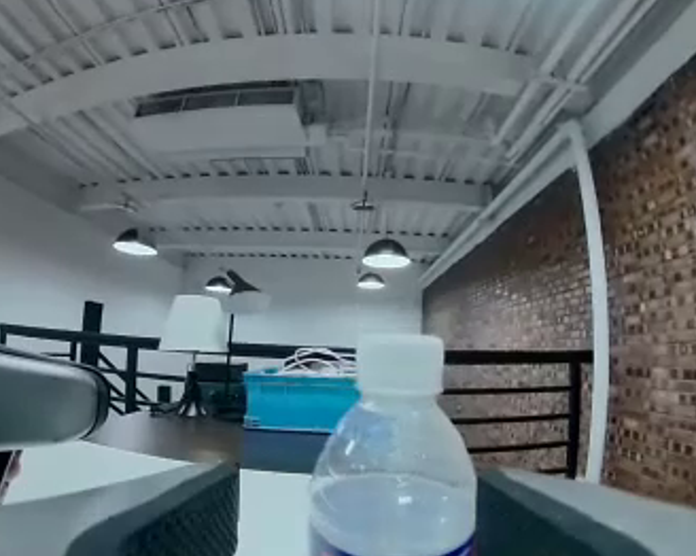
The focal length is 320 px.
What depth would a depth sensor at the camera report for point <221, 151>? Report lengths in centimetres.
approximately 273 cm
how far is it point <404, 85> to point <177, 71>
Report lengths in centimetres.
approximately 157 cm
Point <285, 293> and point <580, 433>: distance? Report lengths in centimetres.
approximately 412 cm
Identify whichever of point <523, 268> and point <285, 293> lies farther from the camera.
point <285, 293>
